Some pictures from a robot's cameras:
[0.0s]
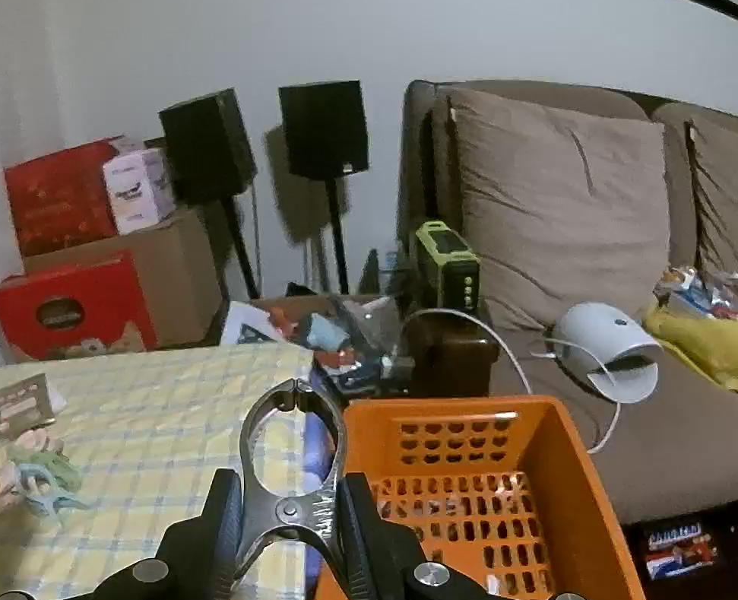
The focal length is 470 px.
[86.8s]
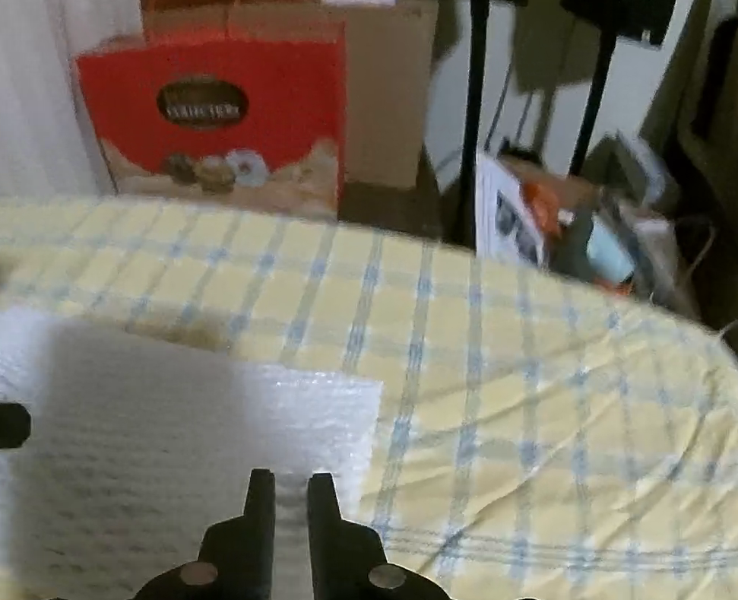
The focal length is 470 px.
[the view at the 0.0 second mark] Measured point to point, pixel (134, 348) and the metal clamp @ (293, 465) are 61 centimeters apart.
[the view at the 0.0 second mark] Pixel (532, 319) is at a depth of 89 centimeters.
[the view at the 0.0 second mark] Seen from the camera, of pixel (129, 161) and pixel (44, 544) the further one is pixel (129, 161).
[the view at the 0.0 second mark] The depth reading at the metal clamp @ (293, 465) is 37 centimeters.
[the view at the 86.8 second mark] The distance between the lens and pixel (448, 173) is 99 centimeters.
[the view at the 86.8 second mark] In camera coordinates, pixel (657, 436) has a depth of 19 centimeters.
